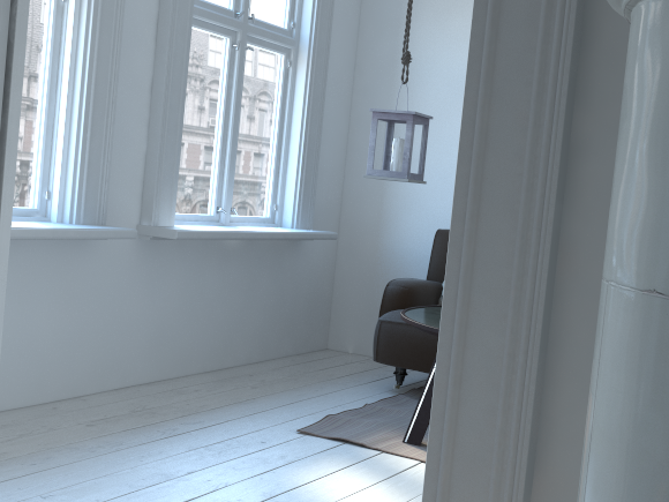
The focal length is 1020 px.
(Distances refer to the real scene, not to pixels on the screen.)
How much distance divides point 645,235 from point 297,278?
4.99 metres

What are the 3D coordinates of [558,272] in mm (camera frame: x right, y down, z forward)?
(355, 35, 1601)

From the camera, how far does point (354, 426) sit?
4362 millimetres

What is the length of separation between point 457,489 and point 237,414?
2881 millimetres

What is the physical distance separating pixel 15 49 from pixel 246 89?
9.81ft

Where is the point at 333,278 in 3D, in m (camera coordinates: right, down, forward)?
(0.00, 0.17, 6.37)

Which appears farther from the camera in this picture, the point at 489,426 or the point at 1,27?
the point at 1,27

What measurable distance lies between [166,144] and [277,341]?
5.19ft

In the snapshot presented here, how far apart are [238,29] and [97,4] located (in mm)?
1116

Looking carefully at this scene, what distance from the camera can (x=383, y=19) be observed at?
20.3ft

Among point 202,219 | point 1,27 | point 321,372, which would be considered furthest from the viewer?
point 321,372

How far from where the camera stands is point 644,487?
100cm

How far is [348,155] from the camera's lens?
20.7 ft

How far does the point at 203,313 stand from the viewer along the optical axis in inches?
206

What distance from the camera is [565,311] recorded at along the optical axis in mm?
1596

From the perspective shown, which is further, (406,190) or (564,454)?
(406,190)

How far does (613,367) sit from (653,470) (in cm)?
13

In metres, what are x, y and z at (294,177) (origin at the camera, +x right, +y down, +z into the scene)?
(-0.22, -0.41, 5.77)

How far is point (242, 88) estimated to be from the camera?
17.7ft

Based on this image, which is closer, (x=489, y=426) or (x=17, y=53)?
(x=489, y=426)

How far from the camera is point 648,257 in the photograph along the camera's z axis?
1.02 m

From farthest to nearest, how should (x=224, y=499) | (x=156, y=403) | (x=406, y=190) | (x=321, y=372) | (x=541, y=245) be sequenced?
(x=406, y=190) → (x=321, y=372) → (x=156, y=403) → (x=224, y=499) → (x=541, y=245)

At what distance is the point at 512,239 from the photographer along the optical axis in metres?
1.58
